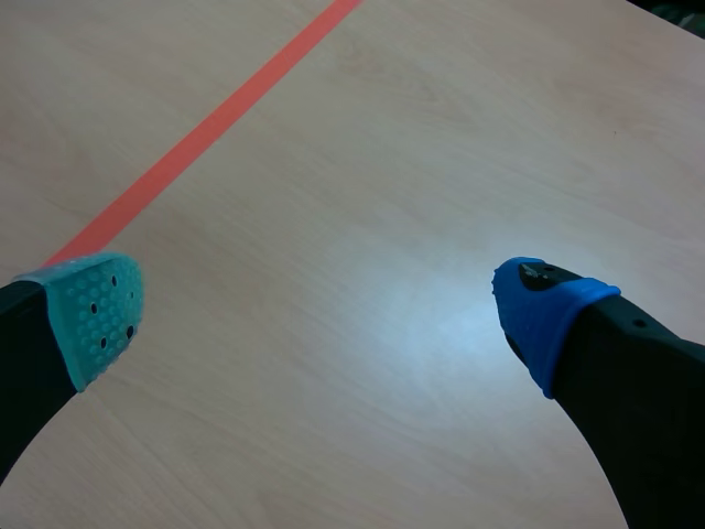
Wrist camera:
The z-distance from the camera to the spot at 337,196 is 333 mm.
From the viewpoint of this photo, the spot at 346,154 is 349 mm away.
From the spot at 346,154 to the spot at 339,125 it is 30 mm.
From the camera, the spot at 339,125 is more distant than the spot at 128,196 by 54 mm.
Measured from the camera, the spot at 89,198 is 301 mm away.
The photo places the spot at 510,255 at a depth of 336 mm.
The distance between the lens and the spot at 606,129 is 406 mm.
